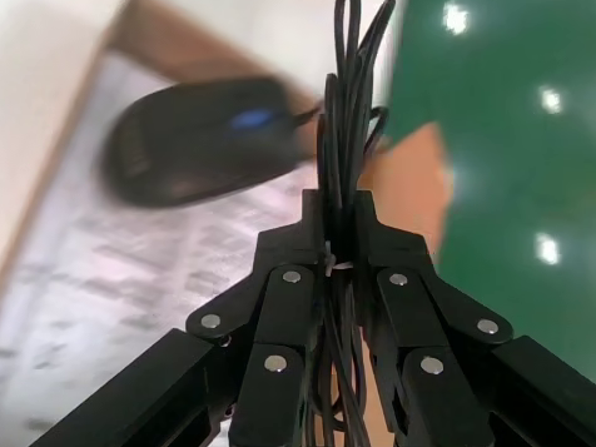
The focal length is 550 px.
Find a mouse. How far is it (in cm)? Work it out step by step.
Pixel: (197, 139)
Opposite edges: (193, 83), (224, 194)
Size in the image = sqrt((224 - 193)^2 + (194 - 83)^2) = 115 px
Actual size ≈ 6.0 cm
Depth = focal length * actual size / size in the image = 550 * 6.0 / 115 = 28.7 cm
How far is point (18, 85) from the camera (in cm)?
27.7
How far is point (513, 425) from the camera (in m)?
0.09
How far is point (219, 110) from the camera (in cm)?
28.1
